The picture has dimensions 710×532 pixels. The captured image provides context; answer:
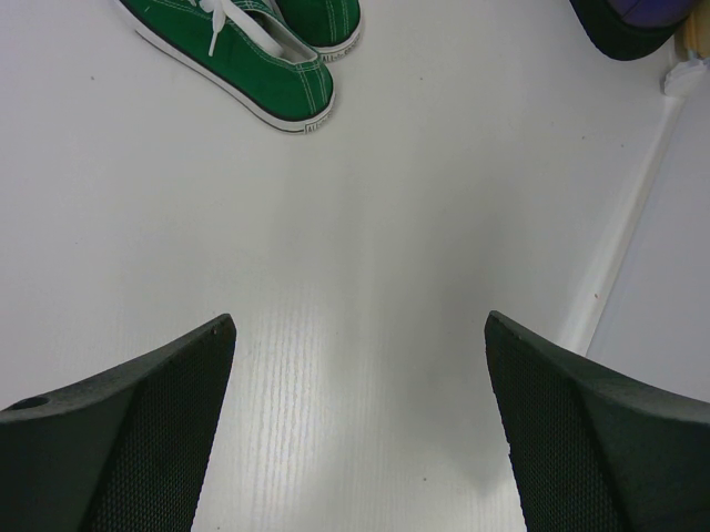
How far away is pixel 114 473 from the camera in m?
0.078

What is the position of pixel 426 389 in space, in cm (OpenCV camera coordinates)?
(5.1, 9.5, 33.9)

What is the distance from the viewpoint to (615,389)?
0.268 feet

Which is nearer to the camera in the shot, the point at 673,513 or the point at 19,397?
the point at 673,513

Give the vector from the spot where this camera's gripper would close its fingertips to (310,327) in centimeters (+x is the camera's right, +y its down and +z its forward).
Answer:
(-3.9, 2.8, 19.3)

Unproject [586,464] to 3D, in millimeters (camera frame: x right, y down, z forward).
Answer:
(42, 37, 80)

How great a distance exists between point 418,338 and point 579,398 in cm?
26.3

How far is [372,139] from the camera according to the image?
0.367 meters

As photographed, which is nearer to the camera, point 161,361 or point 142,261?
point 161,361

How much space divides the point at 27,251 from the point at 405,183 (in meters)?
0.311

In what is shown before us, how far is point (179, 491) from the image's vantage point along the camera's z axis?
0.104 metres

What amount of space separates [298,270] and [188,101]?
17.5cm

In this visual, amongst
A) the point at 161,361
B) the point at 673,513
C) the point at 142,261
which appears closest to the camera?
the point at 673,513

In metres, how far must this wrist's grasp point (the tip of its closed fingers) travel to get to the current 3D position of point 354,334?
0.197

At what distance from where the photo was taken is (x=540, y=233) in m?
0.359

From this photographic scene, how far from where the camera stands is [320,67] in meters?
0.311

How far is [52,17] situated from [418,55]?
0.323 meters

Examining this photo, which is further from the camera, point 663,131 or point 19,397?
point 663,131

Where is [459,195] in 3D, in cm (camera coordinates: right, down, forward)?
(8.2, -6.0, 36.2)

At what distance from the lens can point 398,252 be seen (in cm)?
35.3

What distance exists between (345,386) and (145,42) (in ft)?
1.115

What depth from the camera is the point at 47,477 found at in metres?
0.062

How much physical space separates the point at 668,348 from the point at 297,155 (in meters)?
0.342

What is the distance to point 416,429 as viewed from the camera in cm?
33.4

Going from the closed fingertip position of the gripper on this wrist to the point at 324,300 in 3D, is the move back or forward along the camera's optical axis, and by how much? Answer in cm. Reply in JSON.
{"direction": "forward", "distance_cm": 19.7}

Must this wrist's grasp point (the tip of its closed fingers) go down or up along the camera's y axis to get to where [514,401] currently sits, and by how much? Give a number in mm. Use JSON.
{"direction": "down", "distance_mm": 18}

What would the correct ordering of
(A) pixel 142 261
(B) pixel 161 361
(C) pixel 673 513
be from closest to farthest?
(C) pixel 673 513 → (B) pixel 161 361 → (A) pixel 142 261
